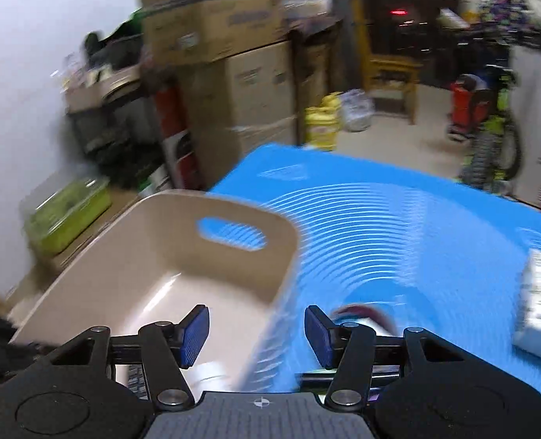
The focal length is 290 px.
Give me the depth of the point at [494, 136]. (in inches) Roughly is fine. 24 in
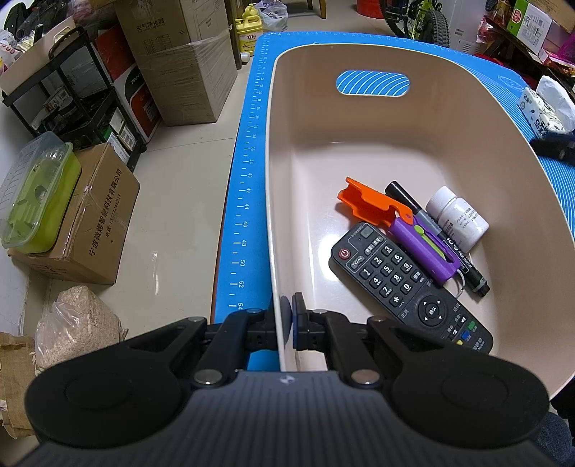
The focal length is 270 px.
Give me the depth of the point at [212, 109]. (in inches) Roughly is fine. 37 in
